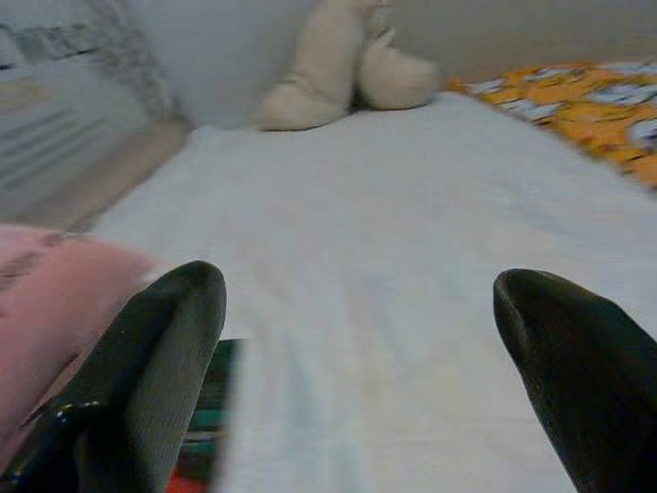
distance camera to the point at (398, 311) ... 37 cm.
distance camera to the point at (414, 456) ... 25 cm.
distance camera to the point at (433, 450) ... 25 cm.
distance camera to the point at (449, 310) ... 36 cm.
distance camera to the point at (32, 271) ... 32 cm.
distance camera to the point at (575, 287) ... 9 cm.
